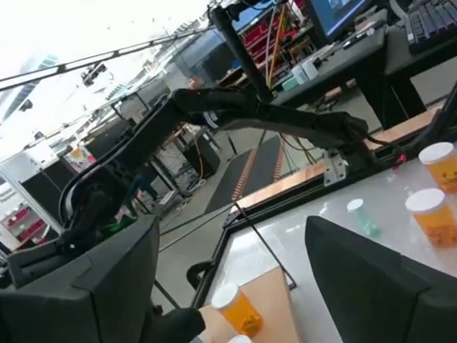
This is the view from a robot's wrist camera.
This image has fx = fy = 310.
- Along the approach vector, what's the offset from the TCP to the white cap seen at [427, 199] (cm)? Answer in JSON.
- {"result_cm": 26.6}
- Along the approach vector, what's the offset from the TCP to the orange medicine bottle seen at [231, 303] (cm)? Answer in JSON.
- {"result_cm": 23.1}
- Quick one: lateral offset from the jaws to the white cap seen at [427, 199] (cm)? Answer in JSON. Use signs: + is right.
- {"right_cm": 27.7}
